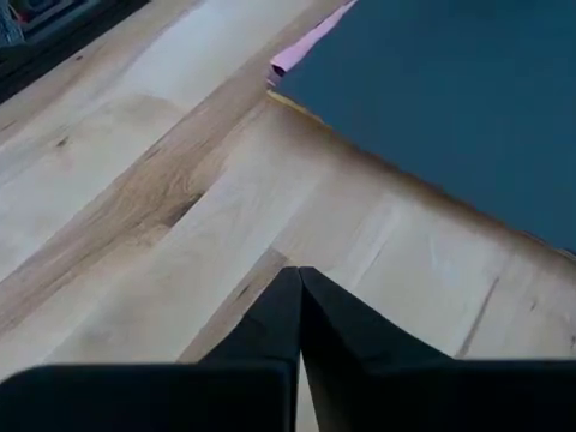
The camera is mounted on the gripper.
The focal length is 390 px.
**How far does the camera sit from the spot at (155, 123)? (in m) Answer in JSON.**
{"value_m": 0.218}

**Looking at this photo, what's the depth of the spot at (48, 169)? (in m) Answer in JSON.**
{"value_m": 0.199}

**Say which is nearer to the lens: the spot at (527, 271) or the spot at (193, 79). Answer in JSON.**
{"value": "spot at (527, 271)"}

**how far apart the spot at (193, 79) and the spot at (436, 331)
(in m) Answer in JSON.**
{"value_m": 0.192}

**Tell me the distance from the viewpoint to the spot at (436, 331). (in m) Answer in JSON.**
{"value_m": 0.168}

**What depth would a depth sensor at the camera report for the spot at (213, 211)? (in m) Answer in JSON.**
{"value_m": 0.192}

